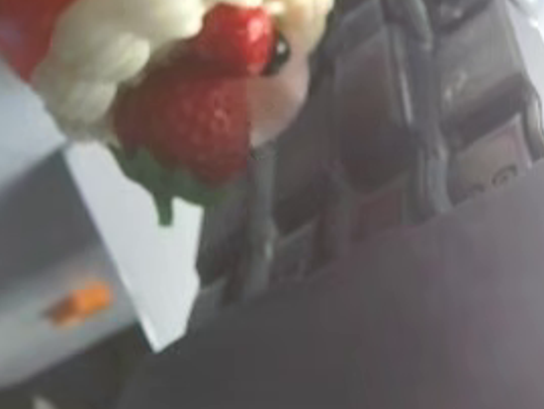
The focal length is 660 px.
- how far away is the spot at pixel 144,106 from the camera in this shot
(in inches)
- 4.2 in
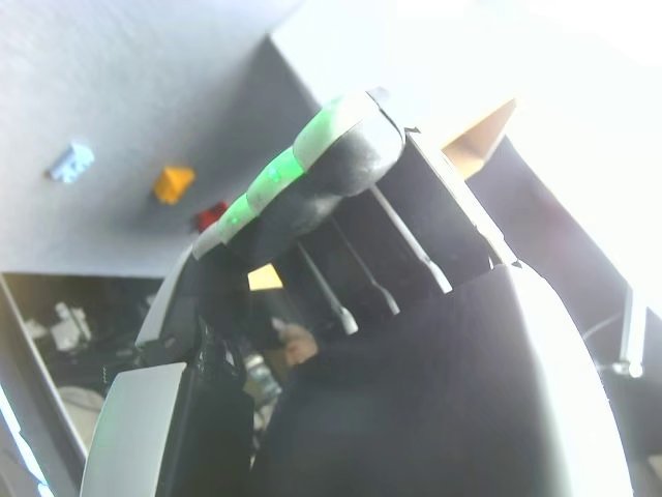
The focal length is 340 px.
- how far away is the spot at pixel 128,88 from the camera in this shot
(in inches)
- 9.8 in
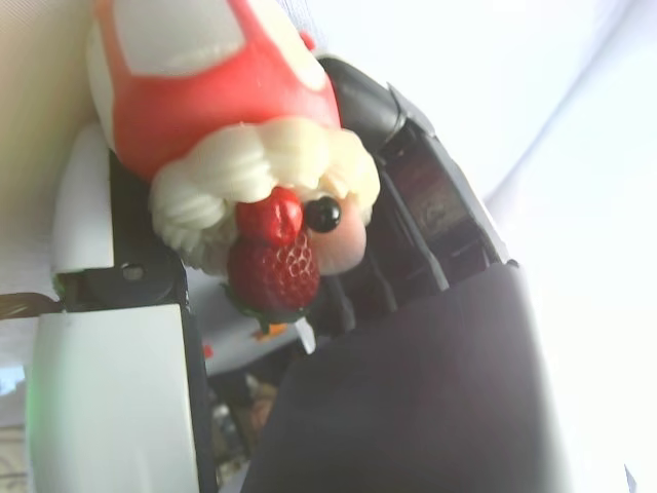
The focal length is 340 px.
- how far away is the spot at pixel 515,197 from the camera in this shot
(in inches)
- 15.6 in
